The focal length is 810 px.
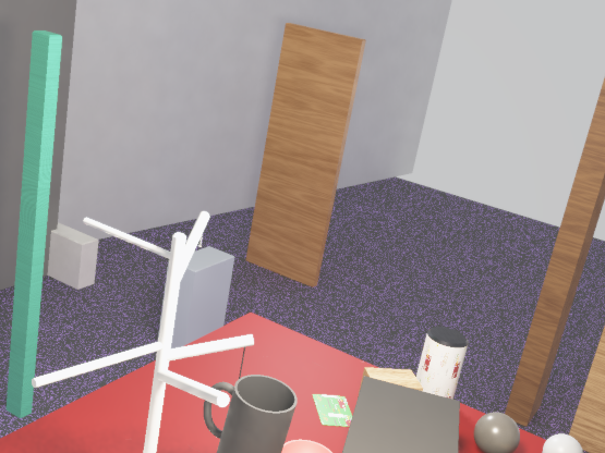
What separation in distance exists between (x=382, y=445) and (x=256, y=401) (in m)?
0.170

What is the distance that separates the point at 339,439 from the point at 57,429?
0.401 m

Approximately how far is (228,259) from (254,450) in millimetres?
2038

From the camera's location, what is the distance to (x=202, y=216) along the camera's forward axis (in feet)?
3.272

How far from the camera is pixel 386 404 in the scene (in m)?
1.110

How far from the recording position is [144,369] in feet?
4.161

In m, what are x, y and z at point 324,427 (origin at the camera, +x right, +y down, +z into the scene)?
(0.032, 0.300, 1.208)

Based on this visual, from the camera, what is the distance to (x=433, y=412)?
3.655ft

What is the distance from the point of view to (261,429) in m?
0.907

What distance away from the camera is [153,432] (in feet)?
3.078

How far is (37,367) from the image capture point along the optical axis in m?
2.625

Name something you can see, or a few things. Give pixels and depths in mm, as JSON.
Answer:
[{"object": "ball", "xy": [496, 435], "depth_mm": 1183}, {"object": "box", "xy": [399, 443], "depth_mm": 1024}, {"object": "can", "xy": [442, 360], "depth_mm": 1285}]

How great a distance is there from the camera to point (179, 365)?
1301mm

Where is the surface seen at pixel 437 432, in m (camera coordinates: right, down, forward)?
(0.176, 0.270, 1.066)
